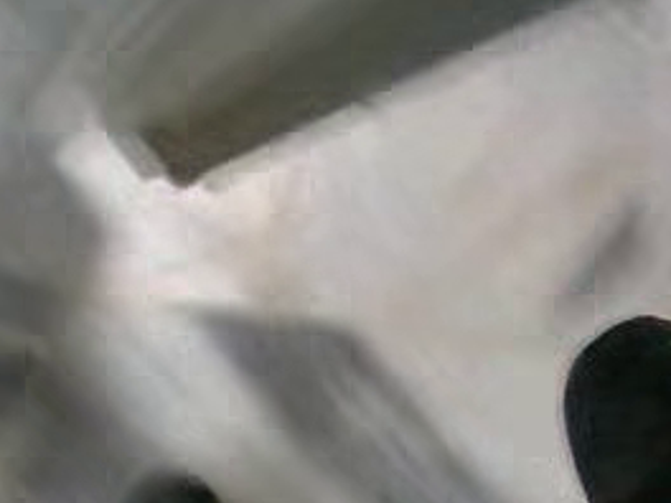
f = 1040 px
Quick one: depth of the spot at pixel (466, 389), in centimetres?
75.6 centimetres.
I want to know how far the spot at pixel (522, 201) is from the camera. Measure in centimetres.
78.5 centimetres.
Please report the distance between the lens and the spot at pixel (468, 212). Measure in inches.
30.1 inches.
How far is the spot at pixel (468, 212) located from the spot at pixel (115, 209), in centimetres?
25.6 centimetres.
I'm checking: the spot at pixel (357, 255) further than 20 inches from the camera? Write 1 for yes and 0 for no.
1
